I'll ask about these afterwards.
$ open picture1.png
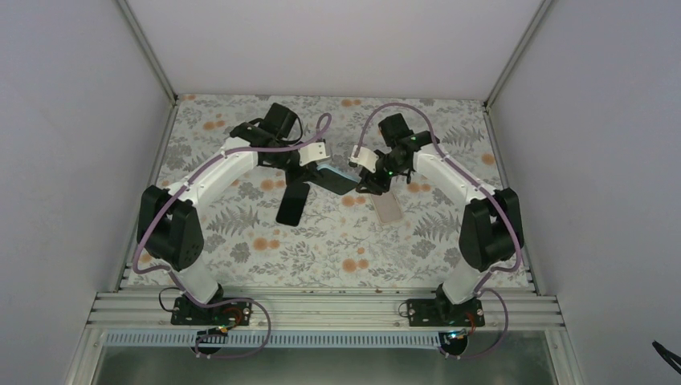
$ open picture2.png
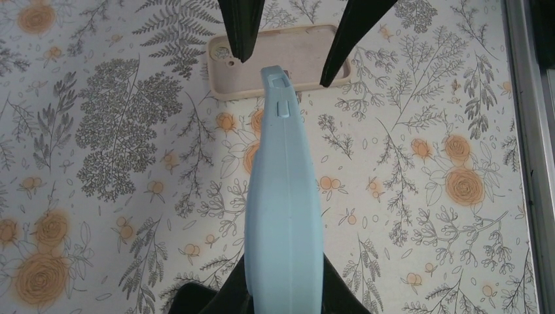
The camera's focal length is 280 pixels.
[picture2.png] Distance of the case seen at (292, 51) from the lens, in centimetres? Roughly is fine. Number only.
32
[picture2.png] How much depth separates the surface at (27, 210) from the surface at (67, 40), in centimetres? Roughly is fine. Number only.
5
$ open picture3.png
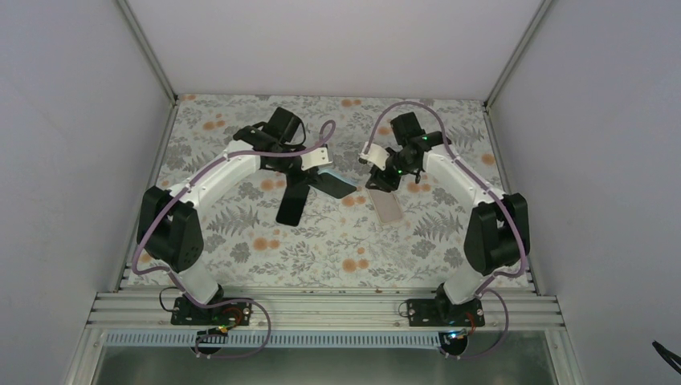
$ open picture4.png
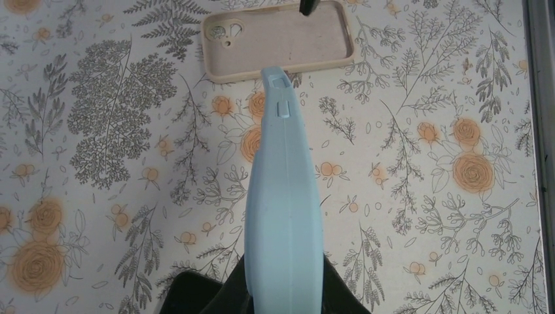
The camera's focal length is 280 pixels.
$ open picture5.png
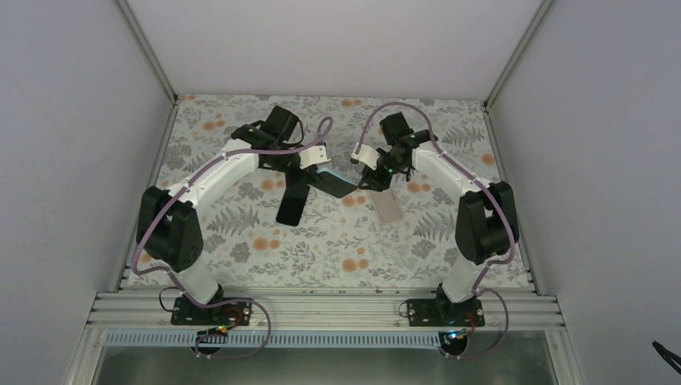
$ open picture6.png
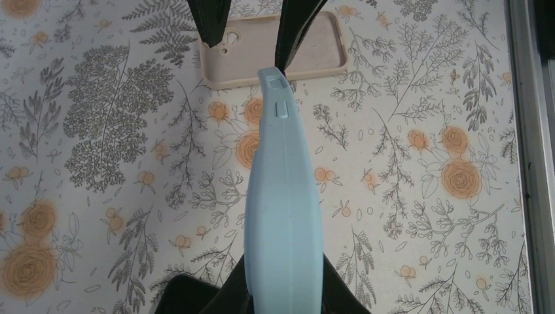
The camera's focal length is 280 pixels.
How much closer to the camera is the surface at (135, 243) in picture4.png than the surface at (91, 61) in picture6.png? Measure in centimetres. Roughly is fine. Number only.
4
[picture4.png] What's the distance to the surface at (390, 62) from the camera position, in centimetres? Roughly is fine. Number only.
29
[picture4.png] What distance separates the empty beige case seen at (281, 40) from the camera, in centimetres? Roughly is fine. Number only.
30
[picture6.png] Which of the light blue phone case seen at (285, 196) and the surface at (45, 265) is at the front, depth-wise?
light blue phone case seen at (285, 196)
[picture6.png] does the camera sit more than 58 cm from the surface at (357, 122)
no
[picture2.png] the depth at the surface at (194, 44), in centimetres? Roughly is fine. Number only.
32
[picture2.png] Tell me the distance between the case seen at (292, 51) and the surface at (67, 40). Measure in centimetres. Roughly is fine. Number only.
25
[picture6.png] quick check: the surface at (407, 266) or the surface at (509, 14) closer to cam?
surface at (407, 266)
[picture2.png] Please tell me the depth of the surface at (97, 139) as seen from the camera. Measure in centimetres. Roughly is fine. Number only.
28
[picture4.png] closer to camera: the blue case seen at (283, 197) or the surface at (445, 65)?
blue case seen at (283, 197)
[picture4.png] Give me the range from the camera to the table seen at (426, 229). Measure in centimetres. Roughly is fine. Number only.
25
